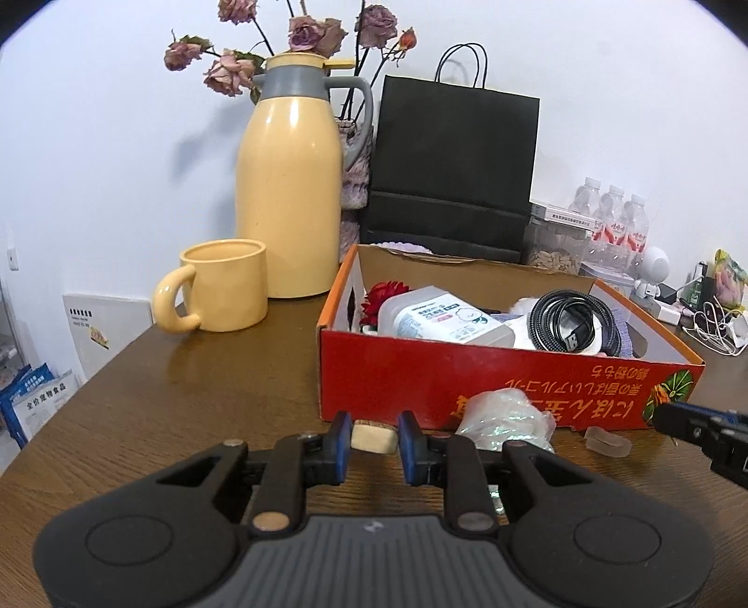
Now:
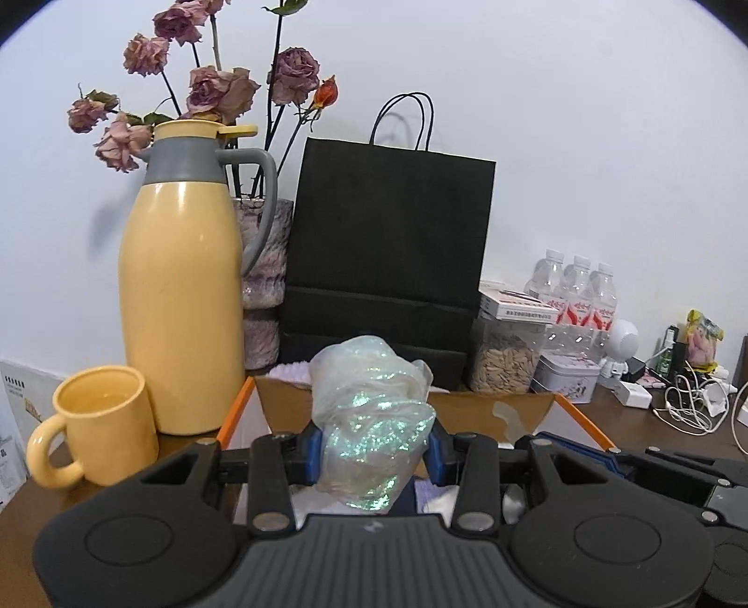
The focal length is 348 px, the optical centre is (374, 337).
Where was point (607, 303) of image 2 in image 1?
[639, 230]
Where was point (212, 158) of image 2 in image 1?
[320, 82]
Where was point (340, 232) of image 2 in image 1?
[415, 149]
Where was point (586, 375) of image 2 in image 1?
[622, 283]
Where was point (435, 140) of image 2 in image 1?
[489, 81]
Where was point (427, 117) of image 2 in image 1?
[482, 63]
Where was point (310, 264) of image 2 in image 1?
[391, 173]
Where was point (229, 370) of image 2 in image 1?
[330, 247]
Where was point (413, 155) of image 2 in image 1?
[473, 91]
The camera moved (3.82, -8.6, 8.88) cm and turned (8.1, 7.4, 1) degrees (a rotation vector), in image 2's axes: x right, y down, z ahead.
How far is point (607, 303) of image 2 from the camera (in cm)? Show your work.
Match in image 1: (639, 230)
Lens distortion: too large to triangulate
Depth by eye ~ 52.8 cm
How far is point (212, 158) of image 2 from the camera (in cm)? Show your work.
Match in image 1: (320, 82)
Lens distortion: too large to triangulate
Depth by eye ~ 27.0 cm
